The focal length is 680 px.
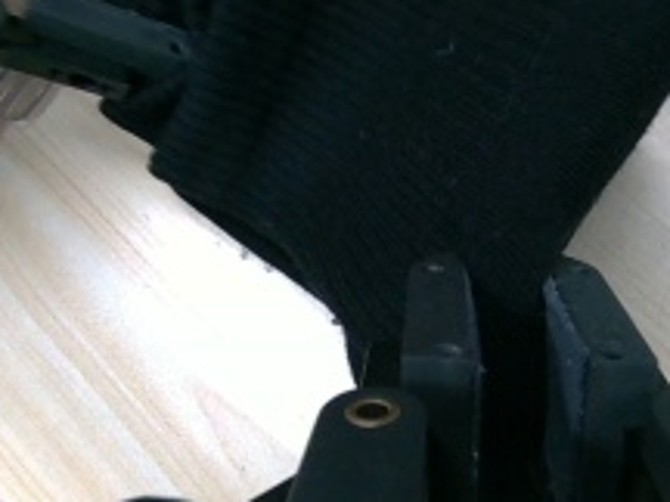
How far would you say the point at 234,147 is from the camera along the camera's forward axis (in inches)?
5.90

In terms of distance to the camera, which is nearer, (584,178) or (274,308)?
(584,178)

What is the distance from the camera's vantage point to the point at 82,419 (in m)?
0.192

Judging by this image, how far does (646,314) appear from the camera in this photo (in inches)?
5.41

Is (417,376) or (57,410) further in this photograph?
(57,410)

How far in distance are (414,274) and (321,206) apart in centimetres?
4.4

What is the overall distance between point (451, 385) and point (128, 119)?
0.118 meters

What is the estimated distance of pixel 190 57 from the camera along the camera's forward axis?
0.476ft

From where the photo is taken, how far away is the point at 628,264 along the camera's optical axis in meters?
0.140

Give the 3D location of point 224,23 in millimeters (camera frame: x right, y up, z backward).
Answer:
(-20, 43, -134)

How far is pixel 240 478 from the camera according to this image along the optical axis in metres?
0.171

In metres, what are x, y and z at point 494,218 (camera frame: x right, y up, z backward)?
(0.024, 0.005, -0.099)

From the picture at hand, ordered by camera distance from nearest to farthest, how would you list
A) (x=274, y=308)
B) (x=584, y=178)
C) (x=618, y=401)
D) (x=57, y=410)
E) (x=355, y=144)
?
(x=618, y=401) → (x=584, y=178) → (x=355, y=144) → (x=274, y=308) → (x=57, y=410)

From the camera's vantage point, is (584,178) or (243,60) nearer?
(584,178)

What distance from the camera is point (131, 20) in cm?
14.3

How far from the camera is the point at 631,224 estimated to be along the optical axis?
141 mm

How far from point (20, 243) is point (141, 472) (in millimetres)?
75

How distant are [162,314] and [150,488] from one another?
45mm

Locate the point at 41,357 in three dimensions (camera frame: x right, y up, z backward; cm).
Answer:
(-7.9, -3.0, -19.9)

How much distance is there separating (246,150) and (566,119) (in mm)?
77

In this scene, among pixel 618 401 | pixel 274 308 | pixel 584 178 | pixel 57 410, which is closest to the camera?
pixel 618 401

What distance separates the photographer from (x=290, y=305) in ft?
0.562
